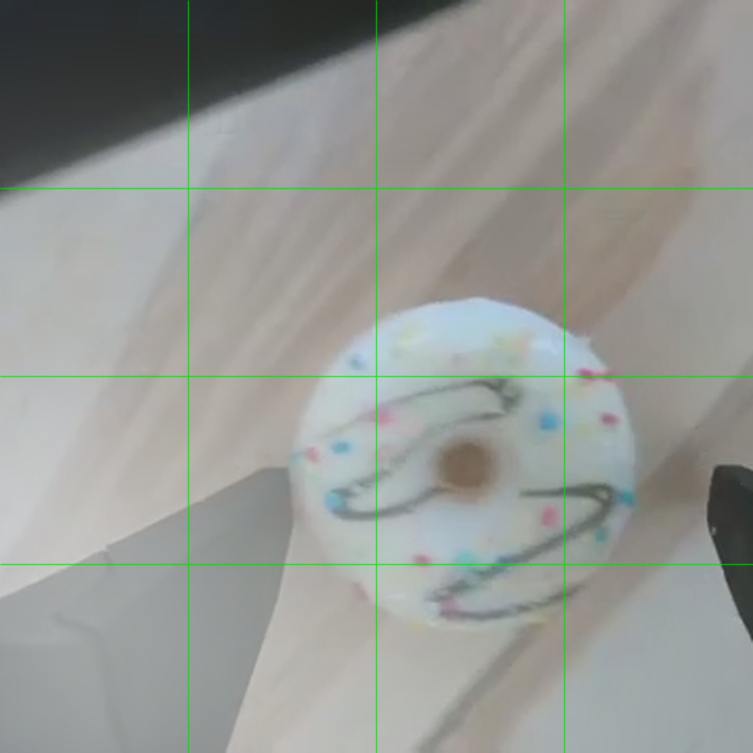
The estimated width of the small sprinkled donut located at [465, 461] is 50 mm.
